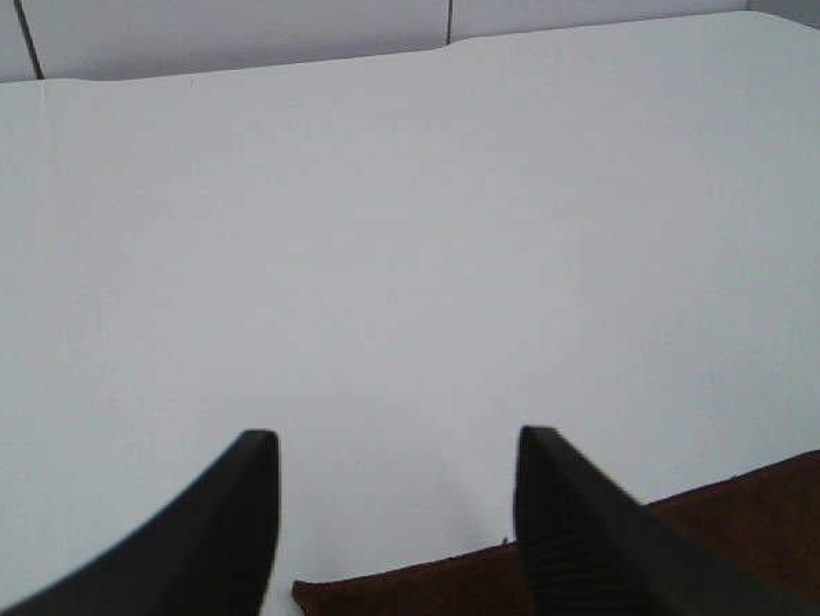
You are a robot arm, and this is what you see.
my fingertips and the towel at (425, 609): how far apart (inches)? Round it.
I'd put it at 5 inches.
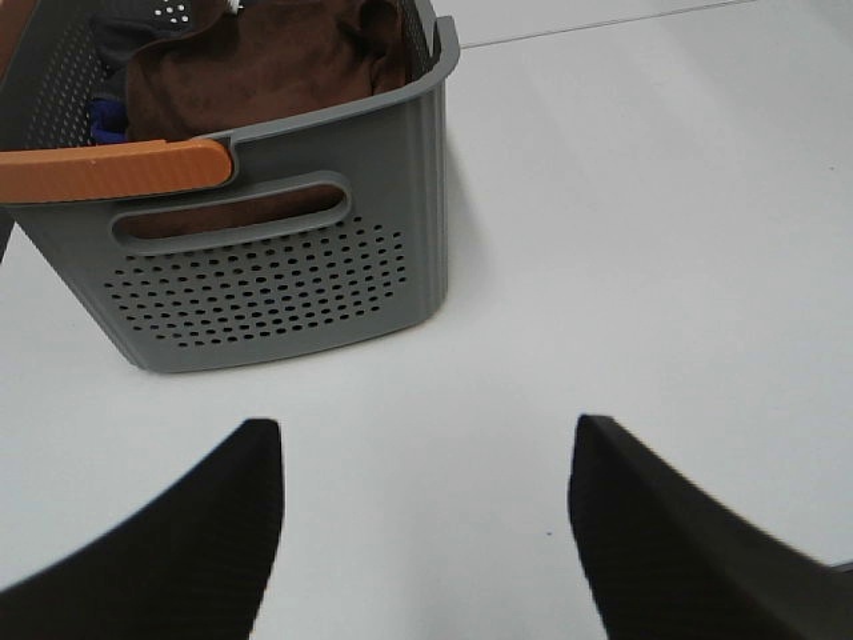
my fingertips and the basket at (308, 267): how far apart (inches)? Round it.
I'd put it at 11 inches.
